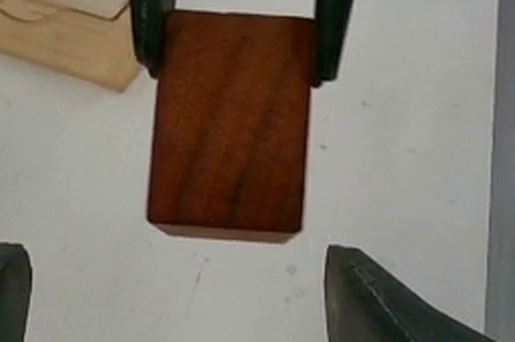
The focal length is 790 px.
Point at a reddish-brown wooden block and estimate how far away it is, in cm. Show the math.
Location: (231, 109)
Edges: (223, 237), (239, 14)
Size in pixels = sqrt((239 - 223)^2 + (237 - 14)^2) = 224 px
True size: about 4.4 cm
Depth = focal length * true size / size in pixels = 790 * 4.4 / 224 = 15.5 cm
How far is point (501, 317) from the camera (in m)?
0.420
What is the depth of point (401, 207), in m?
0.473
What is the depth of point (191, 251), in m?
0.457
